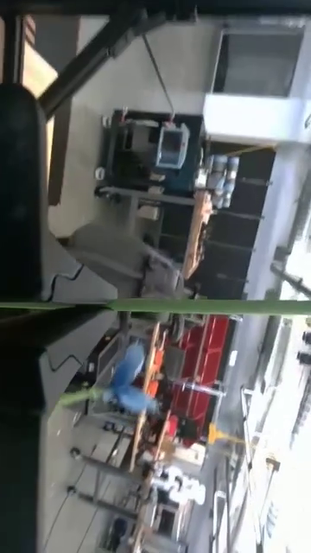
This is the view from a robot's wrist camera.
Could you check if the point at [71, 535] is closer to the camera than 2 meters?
no

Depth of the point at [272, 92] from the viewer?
about 4.57 meters

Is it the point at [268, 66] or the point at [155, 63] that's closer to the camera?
the point at [155, 63]

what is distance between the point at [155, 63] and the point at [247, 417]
about 5.23 meters

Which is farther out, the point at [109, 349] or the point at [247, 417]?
the point at [247, 417]

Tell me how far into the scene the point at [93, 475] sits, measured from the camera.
about 3.86 meters

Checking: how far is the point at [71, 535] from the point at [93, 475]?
about 0.76 meters

